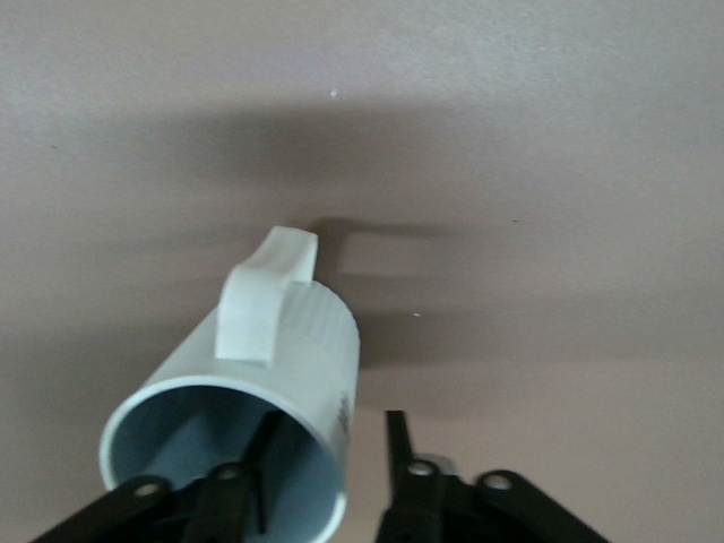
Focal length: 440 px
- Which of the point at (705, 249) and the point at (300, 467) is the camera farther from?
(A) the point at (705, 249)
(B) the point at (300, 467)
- A
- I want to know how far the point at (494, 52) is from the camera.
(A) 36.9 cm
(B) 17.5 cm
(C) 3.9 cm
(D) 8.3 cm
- B
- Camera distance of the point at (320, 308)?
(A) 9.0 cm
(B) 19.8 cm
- B
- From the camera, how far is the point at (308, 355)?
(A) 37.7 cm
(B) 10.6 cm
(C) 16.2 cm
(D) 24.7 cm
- C
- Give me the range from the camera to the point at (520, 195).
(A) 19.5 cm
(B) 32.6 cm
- A
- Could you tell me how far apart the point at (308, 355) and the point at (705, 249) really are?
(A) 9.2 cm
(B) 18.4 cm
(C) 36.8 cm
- B
